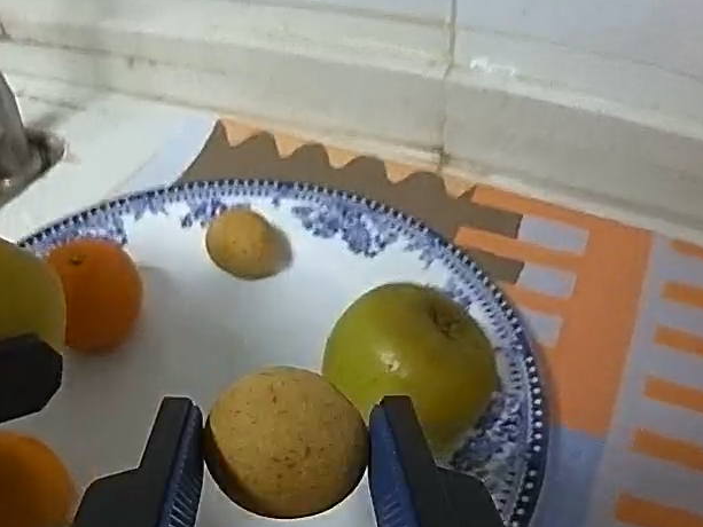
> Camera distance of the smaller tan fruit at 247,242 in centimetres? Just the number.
26.3
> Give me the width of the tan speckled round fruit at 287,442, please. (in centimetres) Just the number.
2.6
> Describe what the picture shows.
A gripper holds a round tan item above a white and blue plate with several pieces of fruit on it, next to a tiled wall.
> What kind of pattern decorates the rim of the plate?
The rim has a blue floral pattern with a dotted edge.
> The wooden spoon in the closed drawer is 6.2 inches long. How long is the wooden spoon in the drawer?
The wooden spoon is 6.2 inches long.
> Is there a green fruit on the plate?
Yes, there is.
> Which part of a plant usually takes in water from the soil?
The roots
